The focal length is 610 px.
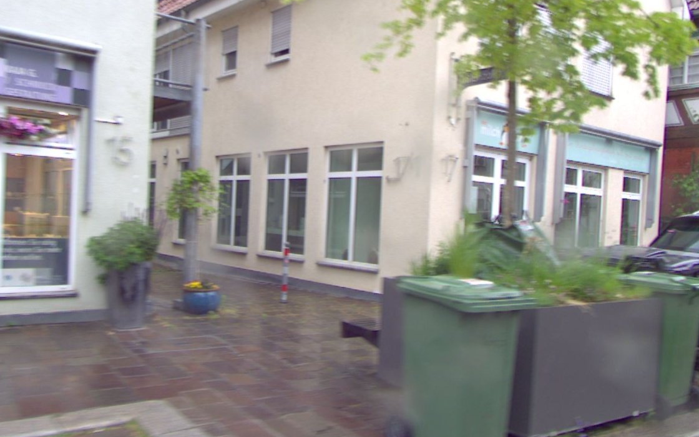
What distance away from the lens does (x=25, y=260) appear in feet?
21.2

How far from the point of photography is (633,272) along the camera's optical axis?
16.6 ft

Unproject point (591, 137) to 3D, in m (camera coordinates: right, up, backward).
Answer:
(4.70, 1.52, -12.77)

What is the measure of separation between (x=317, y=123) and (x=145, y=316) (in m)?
5.20

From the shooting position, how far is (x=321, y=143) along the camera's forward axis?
11139mm

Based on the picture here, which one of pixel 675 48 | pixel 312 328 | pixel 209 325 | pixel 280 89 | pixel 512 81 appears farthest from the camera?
pixel 280 89

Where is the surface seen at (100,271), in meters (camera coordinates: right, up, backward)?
(-2.89, -0.60, -6.84)

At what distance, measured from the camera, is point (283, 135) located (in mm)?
11902

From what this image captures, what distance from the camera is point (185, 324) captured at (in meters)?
7.43

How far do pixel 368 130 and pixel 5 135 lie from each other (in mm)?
5702

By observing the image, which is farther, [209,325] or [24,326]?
[209,325]

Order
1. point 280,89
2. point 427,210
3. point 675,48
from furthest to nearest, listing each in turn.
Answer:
1. point 280,89
2. point 427,210
3. point 675,48

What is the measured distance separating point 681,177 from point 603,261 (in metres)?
11.6

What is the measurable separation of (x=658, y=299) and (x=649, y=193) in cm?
1042

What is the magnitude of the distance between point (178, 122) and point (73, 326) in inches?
357

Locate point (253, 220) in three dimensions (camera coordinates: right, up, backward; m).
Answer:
(-2.01, -0.04, -12.57)

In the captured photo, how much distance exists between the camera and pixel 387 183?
9909 mm

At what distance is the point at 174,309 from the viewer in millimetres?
7811

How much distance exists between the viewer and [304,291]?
10.9m

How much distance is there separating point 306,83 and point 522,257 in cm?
758

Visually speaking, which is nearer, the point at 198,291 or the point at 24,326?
the point at 24,326

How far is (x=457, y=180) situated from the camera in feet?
32.3
